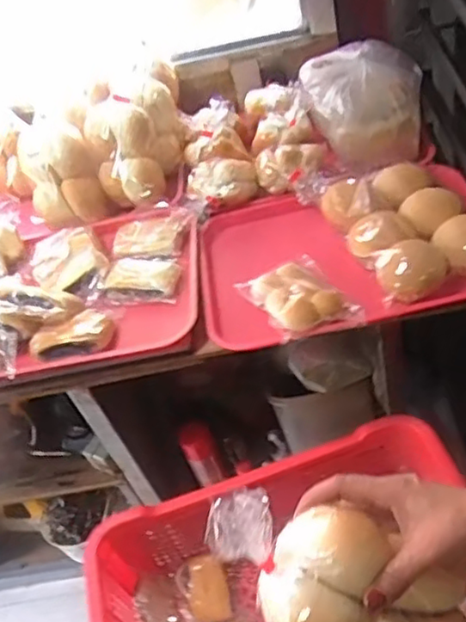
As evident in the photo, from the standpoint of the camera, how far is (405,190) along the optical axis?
3.031ft

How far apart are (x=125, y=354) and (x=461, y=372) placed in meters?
0.758

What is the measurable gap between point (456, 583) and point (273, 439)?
0.782m

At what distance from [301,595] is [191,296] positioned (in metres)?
0.543

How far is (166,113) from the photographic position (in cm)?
106.0

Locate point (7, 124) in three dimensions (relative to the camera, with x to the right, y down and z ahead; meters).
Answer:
(-0.356, -0.292, 1.107)

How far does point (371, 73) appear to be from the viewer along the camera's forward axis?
96.9 centimetres

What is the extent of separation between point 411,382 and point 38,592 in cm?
97.0

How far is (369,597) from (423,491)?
83 millimetres

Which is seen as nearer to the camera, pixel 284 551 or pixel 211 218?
pixel 284 551

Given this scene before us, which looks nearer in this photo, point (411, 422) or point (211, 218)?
point (411, 422)

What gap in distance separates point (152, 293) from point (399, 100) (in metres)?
0.461

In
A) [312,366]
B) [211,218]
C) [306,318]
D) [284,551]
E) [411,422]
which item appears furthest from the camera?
[312,366]

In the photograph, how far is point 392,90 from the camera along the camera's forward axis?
95.8cm

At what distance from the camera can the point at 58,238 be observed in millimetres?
969

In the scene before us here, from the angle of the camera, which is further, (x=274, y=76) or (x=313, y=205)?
(x=274, y=76)

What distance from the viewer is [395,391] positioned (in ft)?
4.658

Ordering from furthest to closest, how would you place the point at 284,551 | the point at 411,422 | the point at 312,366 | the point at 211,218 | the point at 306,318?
the point at 312,366
the point at 211,218
the point at 411,422
the point at 306,318
the point at 284,551

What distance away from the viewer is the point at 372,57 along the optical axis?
3.298 ft

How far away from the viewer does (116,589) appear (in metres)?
0.878

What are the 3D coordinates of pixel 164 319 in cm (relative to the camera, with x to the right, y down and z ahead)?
(-8.8, 1.5, 86.5)

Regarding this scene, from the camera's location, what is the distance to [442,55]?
1030 mm

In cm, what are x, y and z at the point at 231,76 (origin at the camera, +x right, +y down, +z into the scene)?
(0.4, -39.6, 115.2)
